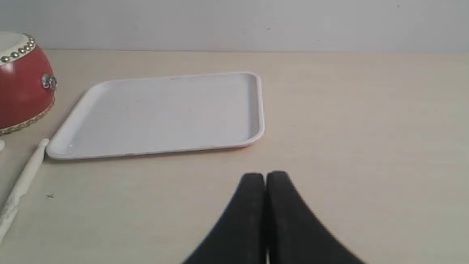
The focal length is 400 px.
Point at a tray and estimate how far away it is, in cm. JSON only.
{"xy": [163, 114], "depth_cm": 55.0}
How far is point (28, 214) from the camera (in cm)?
40.5
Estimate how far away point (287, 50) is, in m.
0.718
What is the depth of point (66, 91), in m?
0.638
